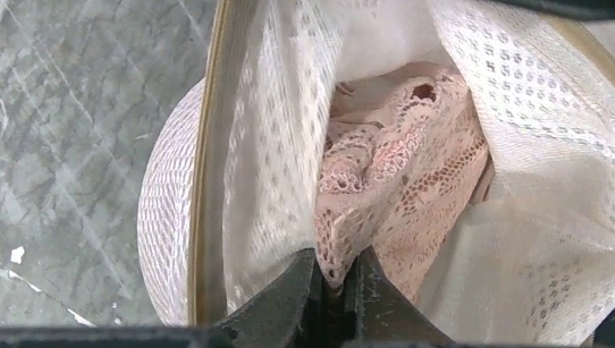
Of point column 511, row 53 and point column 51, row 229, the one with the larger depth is point column 51, row 229.
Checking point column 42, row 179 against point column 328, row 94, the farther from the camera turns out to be point column 42, row 179.
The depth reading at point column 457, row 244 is 16.2 cm.
